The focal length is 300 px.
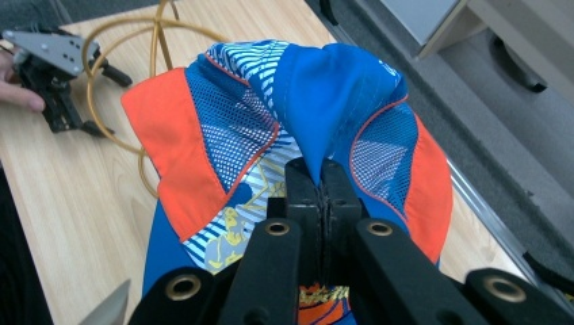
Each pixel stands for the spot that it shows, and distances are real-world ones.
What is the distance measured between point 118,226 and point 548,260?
1.530 m

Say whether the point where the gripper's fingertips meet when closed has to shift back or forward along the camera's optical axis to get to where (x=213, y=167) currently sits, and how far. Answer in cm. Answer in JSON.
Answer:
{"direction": "forward", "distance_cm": 1.9}

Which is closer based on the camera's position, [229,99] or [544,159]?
[229,99]

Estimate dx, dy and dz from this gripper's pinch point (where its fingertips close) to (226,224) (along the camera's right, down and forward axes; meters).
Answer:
(-0.033, 0.019, 0.008)

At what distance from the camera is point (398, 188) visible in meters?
0.129

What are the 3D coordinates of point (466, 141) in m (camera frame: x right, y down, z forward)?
(0.823, -0.095, 1.340)

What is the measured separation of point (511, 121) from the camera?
56.66 inches

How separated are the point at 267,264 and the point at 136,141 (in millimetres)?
453

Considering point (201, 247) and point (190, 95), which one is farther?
point (190, 95)

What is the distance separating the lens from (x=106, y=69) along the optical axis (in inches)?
17.55

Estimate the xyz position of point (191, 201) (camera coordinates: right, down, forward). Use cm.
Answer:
(-4.1, 1.7, 12.8)

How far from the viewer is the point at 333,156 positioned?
0.399 feet

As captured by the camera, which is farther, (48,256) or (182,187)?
(48,256)

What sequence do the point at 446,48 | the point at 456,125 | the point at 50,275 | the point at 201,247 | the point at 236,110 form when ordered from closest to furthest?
the point at 201,247, the point at 236,110, the point at 50,275, the point at 456,125, the point at 446,48

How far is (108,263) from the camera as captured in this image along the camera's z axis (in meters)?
0.374

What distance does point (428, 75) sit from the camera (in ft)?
4.818

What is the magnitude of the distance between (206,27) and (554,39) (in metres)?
1.229

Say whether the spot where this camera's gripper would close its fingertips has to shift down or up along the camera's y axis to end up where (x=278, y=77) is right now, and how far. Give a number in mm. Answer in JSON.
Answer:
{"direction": "up", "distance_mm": 40}

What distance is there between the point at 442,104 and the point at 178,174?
1.524 m

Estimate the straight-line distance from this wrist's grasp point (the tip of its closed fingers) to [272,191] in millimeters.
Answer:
19

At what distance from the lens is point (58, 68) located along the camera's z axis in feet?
1.129

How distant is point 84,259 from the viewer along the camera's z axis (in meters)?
0.371

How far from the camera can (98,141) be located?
0.436 metres

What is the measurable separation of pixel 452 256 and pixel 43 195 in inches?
23.70

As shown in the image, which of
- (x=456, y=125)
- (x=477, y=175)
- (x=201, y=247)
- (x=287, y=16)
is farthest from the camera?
(x=456, y=125)

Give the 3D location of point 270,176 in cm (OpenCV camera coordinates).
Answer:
(-0.7, 0.6, 12.6)

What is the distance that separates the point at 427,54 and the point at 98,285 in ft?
5.434
